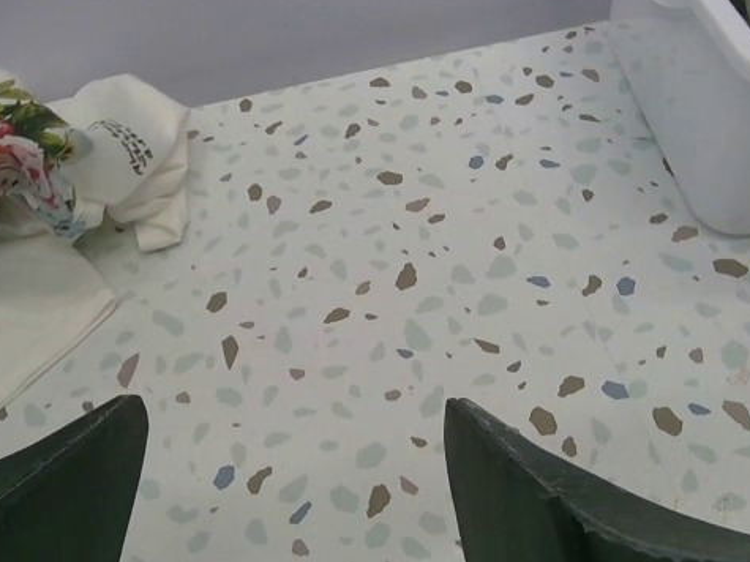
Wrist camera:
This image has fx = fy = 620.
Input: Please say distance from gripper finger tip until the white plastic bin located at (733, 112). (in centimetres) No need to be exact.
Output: Around 35 cm, I'd say.
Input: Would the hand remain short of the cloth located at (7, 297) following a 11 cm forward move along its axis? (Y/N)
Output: Y.
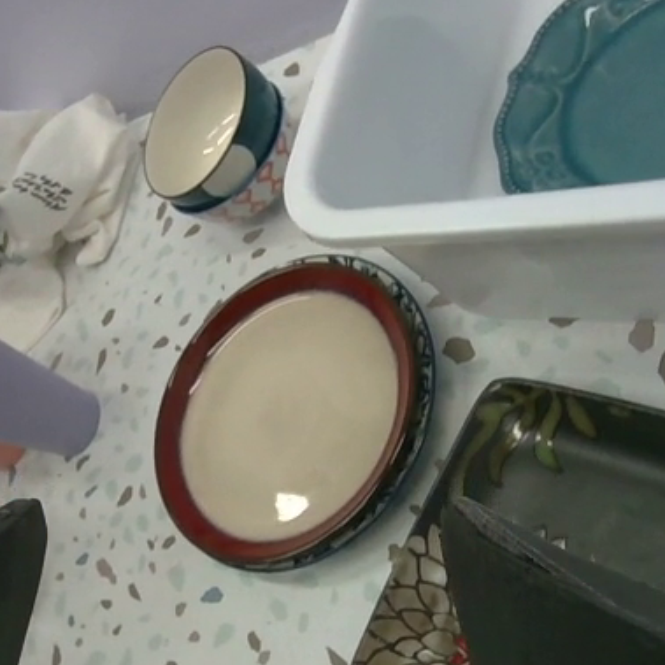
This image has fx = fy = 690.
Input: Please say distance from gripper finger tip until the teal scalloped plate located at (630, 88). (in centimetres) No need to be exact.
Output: Around 37 cm, I'd say.
